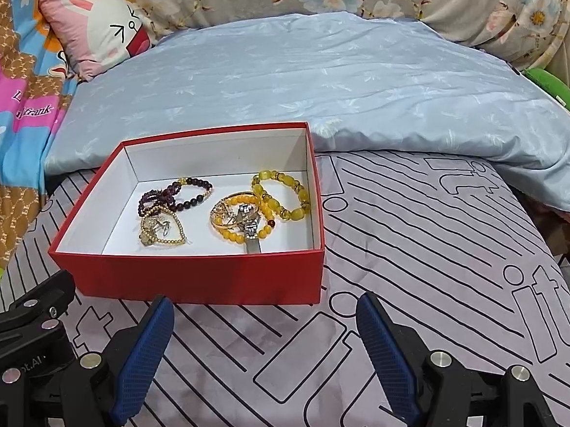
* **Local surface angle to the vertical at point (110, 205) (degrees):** 1
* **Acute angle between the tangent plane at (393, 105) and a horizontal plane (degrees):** 3
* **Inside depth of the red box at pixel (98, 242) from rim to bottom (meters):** 0.06
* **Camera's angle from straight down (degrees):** 46
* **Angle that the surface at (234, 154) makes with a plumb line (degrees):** 5
